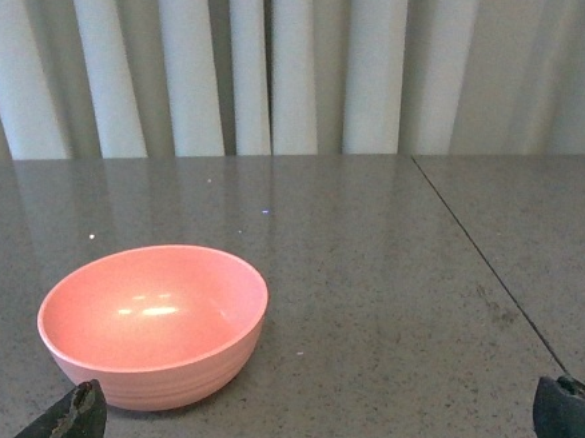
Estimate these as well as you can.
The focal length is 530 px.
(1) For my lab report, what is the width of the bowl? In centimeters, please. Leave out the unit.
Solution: 12.4
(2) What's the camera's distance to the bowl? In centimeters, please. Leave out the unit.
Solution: 38.0
